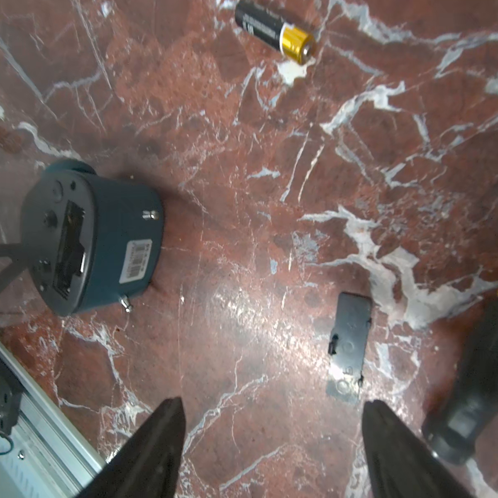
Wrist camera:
<question>What's the sideways direction that gets the gripper clear of the barcode label?
[a] right [b] left</question>
<answer>a</answer>
<question>If the robot picked up the battery, which horizontal direction would it need to carry it to reach the barcode label?
[a] left [b] right</question>
<answer>a</answer>
<question>Does a forward move of 2 inches take the gripper's fingertips past the barcode label?
[a] No [b] Yes</question>
<answer>a</answer>
<question>Should the barcode label go down or up in the frame in order to reach the battery?
[a] up [b] down</question>
<answer>a</answer>
